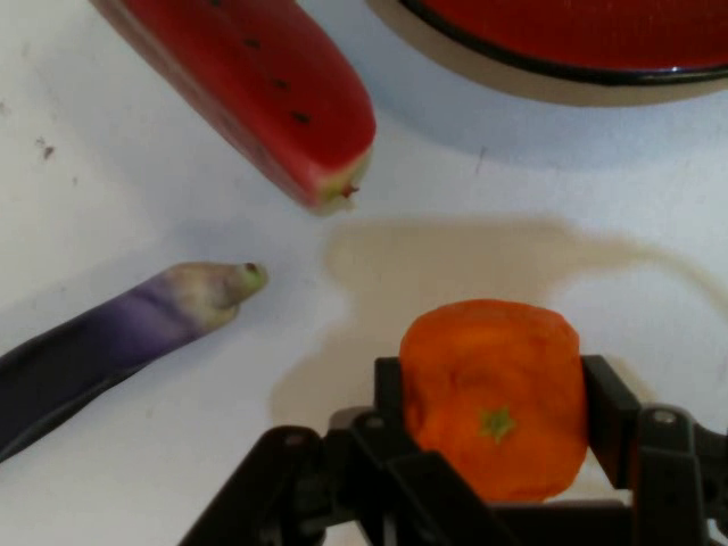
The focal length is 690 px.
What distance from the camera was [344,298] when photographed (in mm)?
281

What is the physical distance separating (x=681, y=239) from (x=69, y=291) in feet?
0.826

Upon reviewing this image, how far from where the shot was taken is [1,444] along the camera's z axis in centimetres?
27.9

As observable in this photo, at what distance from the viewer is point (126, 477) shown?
1.008ft

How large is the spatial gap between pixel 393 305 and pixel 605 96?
112 millimetres

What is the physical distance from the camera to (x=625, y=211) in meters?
0.256

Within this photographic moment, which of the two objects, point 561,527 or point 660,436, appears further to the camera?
point 660,436

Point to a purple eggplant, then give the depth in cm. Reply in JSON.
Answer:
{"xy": [108, 341], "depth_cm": 26.8}

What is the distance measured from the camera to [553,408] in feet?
0.542

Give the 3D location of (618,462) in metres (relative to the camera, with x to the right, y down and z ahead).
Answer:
(0.055, 0.041, 0.151)

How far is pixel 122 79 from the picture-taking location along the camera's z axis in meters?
0.294

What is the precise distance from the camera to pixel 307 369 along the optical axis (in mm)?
286

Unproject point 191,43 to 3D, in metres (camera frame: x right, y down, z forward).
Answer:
(-0.052, -0.069, 0.209)

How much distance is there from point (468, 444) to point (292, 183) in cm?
9.2

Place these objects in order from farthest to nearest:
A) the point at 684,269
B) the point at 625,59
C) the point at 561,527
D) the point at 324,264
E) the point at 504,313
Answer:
1. the point at 324,264
2. the point at 684,269
3. the point at 625,59
4. the point at 504,313
5. the point at 561,527

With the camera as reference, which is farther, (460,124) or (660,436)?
(460,124)

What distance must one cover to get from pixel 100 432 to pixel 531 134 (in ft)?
0.733

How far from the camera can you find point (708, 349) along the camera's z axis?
0.828ft
